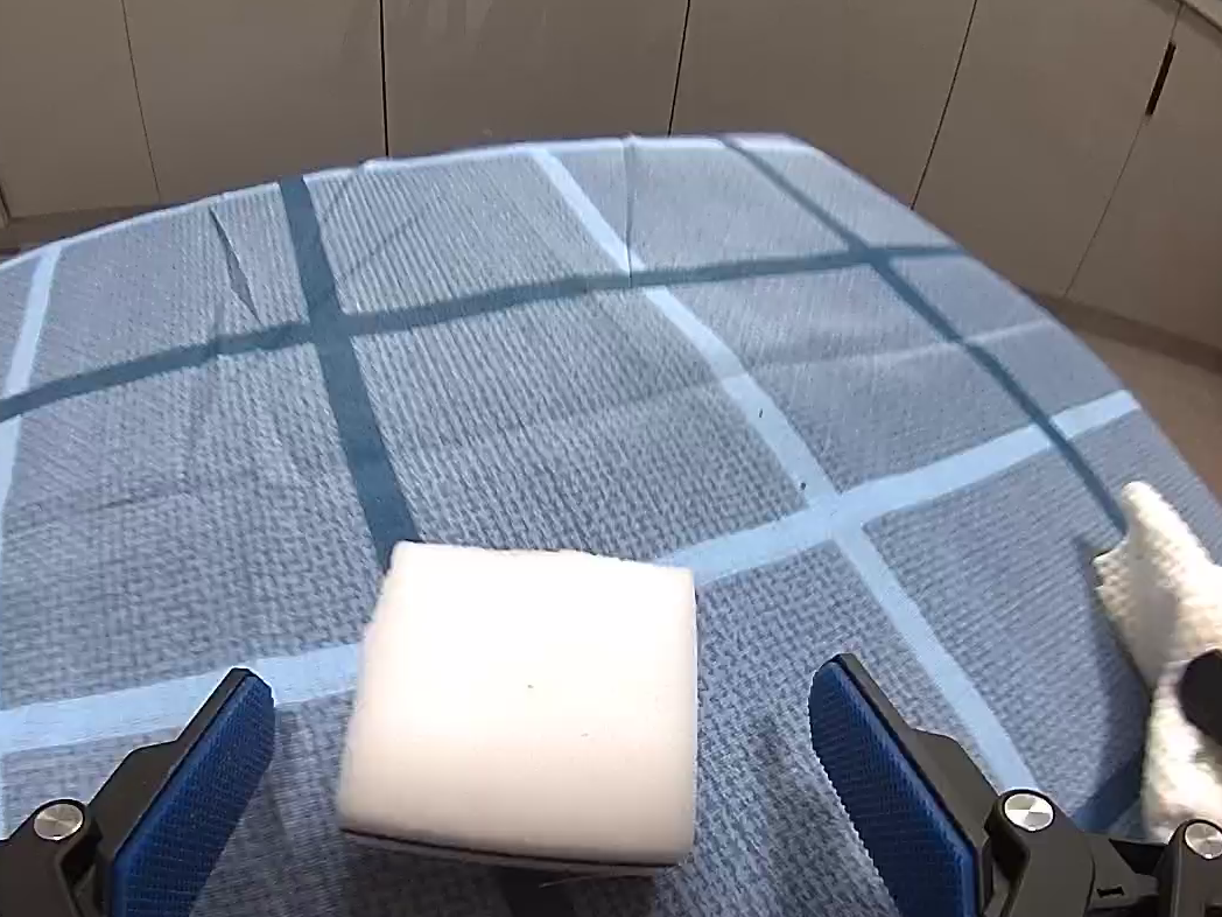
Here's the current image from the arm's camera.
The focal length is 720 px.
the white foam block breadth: 5.4cm
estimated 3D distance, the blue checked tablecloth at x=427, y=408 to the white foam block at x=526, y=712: 10.0cm
